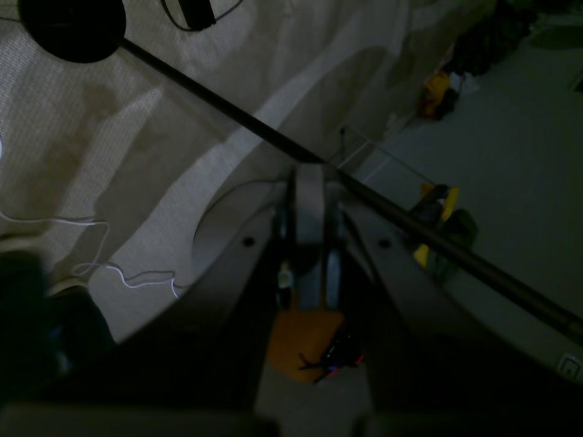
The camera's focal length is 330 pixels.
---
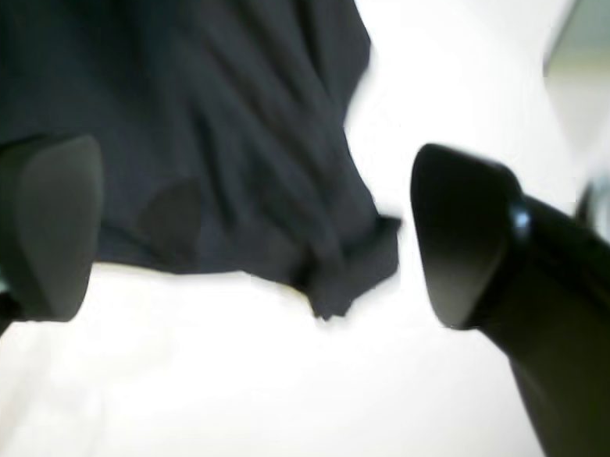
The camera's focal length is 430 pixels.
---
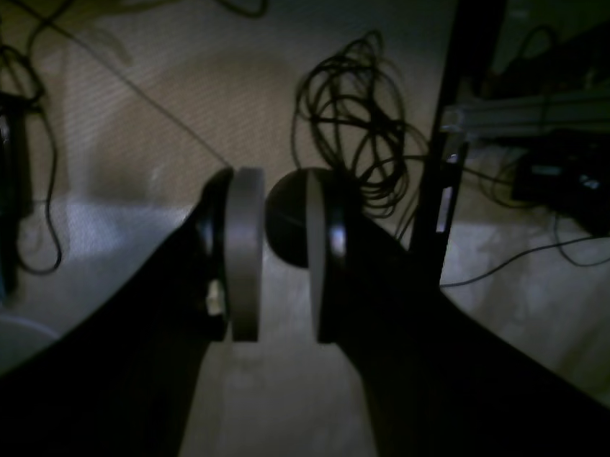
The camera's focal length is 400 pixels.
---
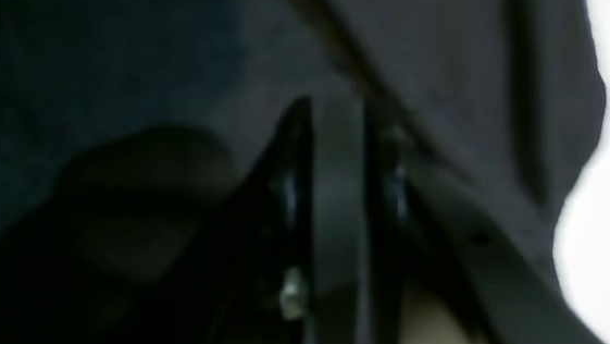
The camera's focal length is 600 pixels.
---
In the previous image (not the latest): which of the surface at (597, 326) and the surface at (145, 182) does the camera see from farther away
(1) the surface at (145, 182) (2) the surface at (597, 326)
2
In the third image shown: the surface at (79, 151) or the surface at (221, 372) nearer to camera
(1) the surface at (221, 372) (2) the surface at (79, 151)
2
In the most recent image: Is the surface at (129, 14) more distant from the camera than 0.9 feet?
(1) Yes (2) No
2
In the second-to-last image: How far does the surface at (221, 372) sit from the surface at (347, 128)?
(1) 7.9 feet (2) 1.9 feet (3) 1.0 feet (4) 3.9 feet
2
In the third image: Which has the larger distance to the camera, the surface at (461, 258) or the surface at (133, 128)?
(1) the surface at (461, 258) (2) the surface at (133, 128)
1
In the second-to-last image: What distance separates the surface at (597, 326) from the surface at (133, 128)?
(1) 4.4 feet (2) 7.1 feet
1
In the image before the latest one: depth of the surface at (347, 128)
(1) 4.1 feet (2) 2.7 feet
2
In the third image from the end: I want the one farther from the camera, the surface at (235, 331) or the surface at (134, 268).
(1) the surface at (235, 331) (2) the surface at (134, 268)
1
